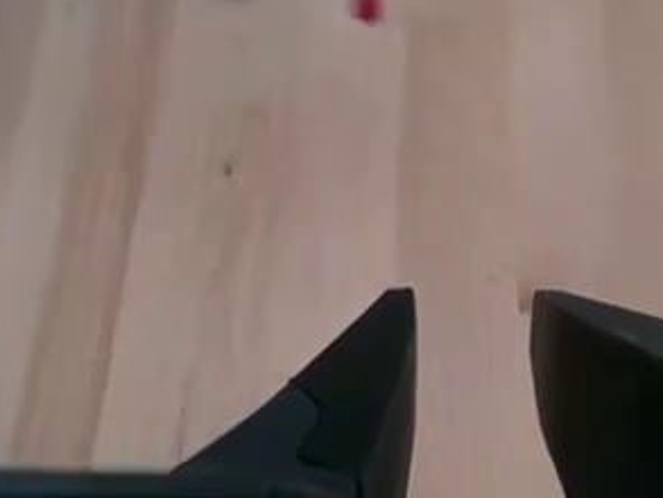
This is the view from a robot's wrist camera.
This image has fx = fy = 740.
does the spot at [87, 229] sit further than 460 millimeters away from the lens No
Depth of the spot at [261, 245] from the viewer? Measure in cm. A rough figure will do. 27 centimeters
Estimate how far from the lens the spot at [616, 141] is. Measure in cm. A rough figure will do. 30 centimeters
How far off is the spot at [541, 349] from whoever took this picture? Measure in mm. 105 millimeters
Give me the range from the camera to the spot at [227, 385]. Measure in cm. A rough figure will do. 25 centimeters
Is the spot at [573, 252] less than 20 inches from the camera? Yes
